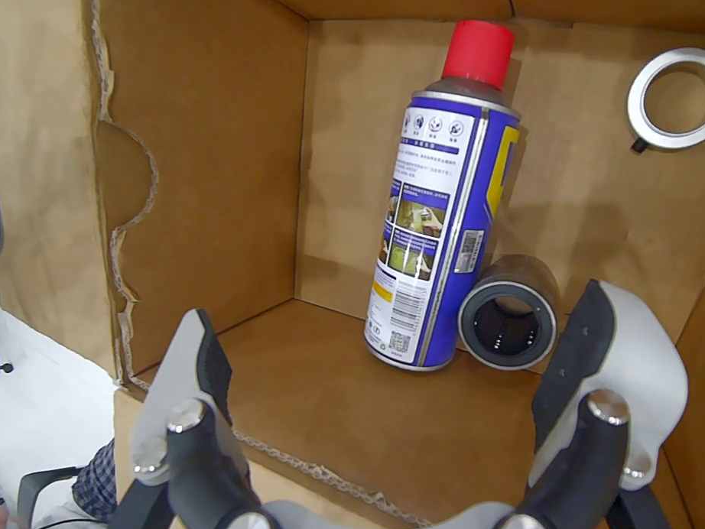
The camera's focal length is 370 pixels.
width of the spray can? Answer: Roughly 6.2 cm
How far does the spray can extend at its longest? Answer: Roughly 19.4 cm
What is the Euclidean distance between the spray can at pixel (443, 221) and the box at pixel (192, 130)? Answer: Roughly 14.4 cm
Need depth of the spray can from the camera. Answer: Roughly 19.4 cm
